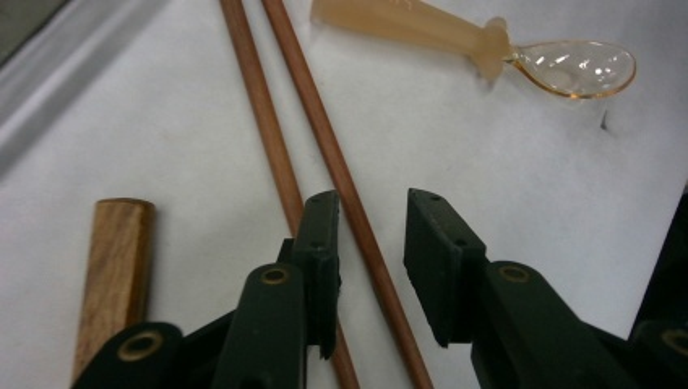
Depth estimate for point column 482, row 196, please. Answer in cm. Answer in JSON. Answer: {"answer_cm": 13.8}
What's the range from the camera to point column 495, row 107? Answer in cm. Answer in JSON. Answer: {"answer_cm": 14.6}
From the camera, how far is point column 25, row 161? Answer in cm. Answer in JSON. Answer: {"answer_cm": 11.4}
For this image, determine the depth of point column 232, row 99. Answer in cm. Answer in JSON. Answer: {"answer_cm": 12.9}
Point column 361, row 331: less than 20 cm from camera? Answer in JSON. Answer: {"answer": true}
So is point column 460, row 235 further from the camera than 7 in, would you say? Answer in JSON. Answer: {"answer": false}
